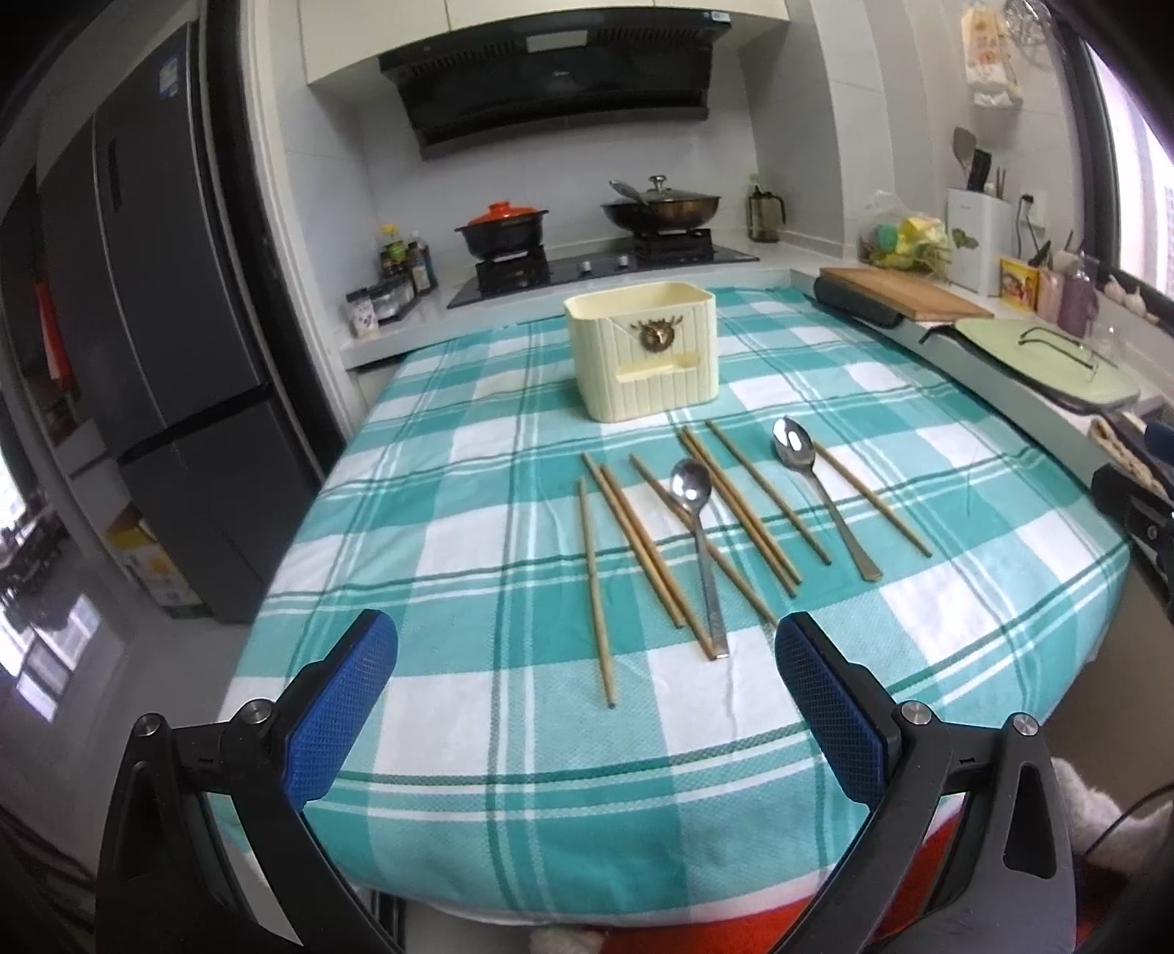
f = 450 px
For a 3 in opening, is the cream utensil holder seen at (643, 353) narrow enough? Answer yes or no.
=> No
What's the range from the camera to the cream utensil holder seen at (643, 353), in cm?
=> 46.7 cm
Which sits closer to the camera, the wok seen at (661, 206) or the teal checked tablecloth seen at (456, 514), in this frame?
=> The teal checked tablecloth
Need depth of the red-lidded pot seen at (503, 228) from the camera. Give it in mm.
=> 971 mm
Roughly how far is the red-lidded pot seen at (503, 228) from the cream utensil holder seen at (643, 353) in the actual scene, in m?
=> 0.749 m
